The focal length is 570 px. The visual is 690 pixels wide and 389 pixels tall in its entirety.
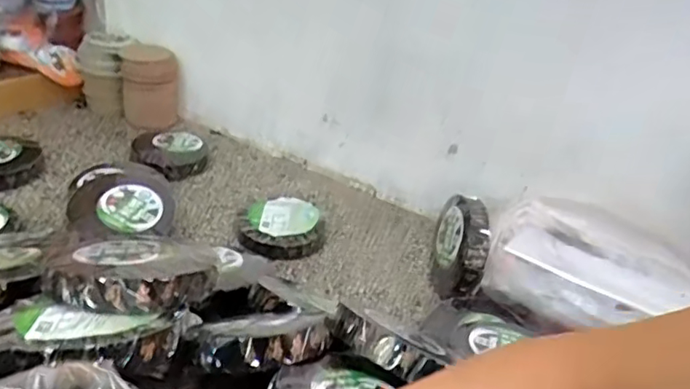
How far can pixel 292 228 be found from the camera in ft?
4.043

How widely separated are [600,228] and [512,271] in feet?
0.747

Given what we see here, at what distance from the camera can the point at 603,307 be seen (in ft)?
3.199

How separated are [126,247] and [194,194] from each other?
66.3 centimetres

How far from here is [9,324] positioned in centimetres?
60.9

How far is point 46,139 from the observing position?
1515 mm

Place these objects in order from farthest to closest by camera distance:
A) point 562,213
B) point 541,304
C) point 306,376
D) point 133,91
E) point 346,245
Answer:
1. point 133,91
2. point 346,245
3. point 562,213
4. point 541,304
5. point 306,376

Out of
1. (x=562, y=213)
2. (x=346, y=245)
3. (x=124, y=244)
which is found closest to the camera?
(x=124, y=244)

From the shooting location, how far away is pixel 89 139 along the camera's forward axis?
156.1 centimetres

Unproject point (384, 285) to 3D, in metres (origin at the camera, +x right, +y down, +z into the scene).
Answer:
(0.081, 0.185, 1.167)

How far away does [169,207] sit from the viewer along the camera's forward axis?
1207 mm

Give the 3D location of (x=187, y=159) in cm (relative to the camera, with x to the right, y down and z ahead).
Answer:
(-38.9, -8.5, 141.2)

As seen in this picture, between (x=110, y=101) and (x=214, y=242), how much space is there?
68.9 centimetres

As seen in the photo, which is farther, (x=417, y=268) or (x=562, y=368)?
(x=417, y=268)

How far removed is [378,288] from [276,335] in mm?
507

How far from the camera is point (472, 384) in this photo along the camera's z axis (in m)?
0.375

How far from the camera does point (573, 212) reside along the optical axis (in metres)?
1.142

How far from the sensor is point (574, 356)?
341mm

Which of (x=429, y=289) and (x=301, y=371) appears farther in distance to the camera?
(x=429, y=289)

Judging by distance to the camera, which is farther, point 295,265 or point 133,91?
point 133,91

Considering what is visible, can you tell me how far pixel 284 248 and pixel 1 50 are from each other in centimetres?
107.3

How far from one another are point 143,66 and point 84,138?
0.253 metres

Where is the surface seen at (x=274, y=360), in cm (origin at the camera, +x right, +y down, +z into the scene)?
(-8.4, 19.6, 67.5)
